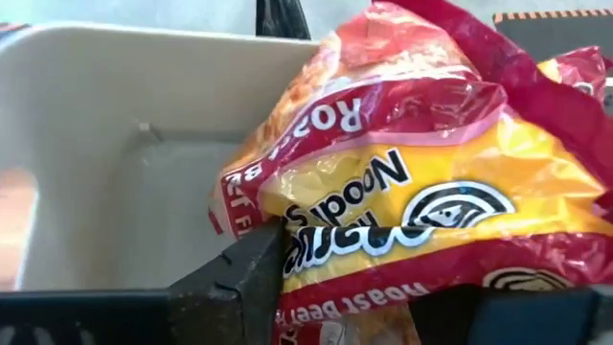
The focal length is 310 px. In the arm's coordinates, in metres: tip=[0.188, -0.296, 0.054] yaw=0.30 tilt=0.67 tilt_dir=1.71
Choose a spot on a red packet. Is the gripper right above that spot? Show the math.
Red packet: pixel (402, 211)
Where the gripper would land: (342, 225)
Offset right in the picture: about 0.004 m
Offset up in the picture: about -0.002 m
Picture right, in the arm's axes = (cos(yaw), sin(yaw)) = (cos(0.30), sin(0.30)) = (0.955, 0.296)
Picture up, in the arm's axes = (-sin(yaw), cos(yaw)) = (-0.296, 0.955)
Move = offset right * picture right + offset up * picture up = 0.004 * (0.955, 0.296) + (-0.002) * (-0.296, 0.955) = (0.004, -0.001) m
Target = tip + move = (0.188, -0.296) + (0.004, -0.001) = (0.192, -0.297) m
Length of the move = sqrt(0.004^2 + (-0.001)^2) = 0.004 m
Lined up (within 0.02 m)? 0.004 < 0.02, so yes
